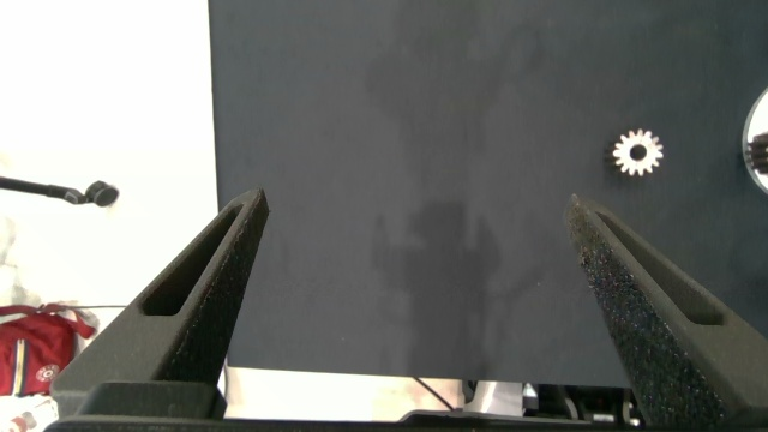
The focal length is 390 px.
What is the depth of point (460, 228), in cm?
41.2
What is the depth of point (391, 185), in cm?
42.0
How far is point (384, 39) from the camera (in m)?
0.408
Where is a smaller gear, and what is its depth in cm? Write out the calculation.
Location: (639, 155)
Edges: (616, 160), (660, 144)
Apparent size = sqrt((660 - 616)^2 + (160 - 144)^2) = 47 px
Physical size: about 4.1 cm
Distance = focal length * physical size / apparent size = 390 * 4.1 / 47 = 34.0 cm
